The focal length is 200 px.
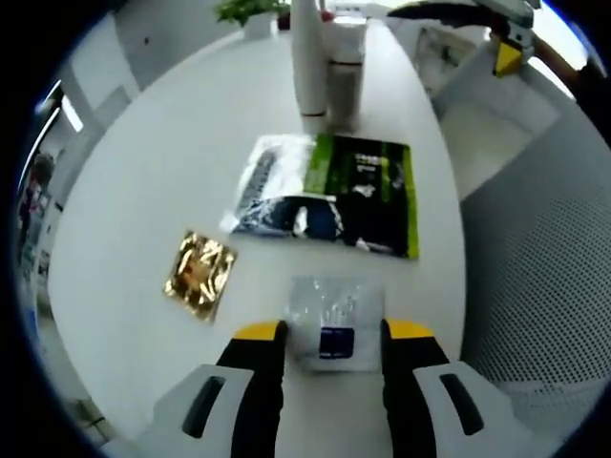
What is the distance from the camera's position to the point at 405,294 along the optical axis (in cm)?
13.4

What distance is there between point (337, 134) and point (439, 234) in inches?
5.53

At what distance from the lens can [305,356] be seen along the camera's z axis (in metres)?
0.119

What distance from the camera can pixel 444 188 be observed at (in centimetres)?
16.7

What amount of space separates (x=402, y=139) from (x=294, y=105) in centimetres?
14.4

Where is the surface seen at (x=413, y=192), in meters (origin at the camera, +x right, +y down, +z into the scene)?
(0.079, -0.038, 0.164)

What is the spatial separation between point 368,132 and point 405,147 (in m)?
0.044

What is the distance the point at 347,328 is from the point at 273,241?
0.275ft

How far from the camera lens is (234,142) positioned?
20.1 cm

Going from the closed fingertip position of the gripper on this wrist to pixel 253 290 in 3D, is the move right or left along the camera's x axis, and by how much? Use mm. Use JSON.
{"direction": "left", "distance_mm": 50}

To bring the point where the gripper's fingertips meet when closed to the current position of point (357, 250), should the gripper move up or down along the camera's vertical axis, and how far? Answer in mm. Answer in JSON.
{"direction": "up", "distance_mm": 39}

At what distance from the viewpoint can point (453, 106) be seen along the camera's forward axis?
213 millimetres

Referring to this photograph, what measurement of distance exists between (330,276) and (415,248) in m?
0.069

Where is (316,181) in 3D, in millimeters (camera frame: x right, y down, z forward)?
(-7, -45, 168)

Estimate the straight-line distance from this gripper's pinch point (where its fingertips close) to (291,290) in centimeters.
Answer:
2.7

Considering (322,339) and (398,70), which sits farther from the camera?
(398,70)

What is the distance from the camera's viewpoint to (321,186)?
166 mm

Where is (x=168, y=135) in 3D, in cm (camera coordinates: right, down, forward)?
(-26.1, -16.7, 23.2)

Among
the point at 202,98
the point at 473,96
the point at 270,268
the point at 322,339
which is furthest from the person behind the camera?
the point at 202,98

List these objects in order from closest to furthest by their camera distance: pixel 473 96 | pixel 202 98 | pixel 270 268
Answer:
pixel 270 268 → pixel 473 96 → pixel 202 98

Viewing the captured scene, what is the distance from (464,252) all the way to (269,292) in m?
0.161

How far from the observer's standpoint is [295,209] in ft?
0.520

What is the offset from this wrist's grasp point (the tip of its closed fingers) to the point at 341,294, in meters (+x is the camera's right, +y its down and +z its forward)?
(0.014, -0.010, 0.010)

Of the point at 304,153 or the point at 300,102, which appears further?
the point at 304,153

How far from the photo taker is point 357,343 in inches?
4.75

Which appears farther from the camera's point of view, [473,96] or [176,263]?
[473,96]

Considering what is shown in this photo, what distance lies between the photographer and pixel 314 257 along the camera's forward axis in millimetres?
147
